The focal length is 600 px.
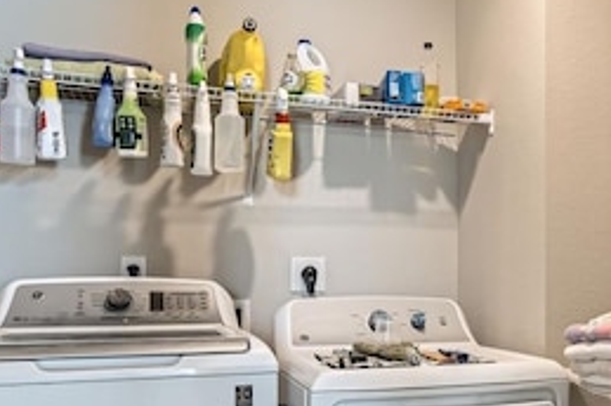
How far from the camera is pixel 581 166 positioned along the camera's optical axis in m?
1.76

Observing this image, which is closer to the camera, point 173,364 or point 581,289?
point 173,364

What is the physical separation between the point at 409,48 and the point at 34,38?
125 cm

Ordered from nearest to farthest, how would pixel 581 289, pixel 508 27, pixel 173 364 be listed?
pixel 173 364 < pixel 581 289 < pixel 508 27

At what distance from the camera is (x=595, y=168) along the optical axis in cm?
176

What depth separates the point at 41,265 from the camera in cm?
206

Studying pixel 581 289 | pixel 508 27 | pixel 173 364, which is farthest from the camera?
pixel 508 27

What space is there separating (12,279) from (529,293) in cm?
158

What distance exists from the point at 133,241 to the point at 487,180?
120 cm

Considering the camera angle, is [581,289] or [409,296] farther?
[409,296]

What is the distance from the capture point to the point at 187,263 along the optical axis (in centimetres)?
211

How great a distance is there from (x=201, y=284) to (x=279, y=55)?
88cm

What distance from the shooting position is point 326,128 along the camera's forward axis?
2.26 metres

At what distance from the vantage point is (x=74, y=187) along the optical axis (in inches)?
82.8

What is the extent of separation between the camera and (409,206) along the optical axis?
2.27m

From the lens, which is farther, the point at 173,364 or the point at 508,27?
the point at 508,27

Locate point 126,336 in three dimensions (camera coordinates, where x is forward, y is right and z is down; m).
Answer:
(1.50, -0.40, 0.32)

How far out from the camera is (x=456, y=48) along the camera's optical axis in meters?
2.41

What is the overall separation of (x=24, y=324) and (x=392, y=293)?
1.16m

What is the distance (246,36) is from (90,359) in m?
1.16

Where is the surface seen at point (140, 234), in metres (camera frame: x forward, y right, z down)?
(2.10, -0.50, 0.12)

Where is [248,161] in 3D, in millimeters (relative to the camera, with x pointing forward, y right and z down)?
(2125, -161, -122)

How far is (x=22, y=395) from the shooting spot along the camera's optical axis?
1.28m
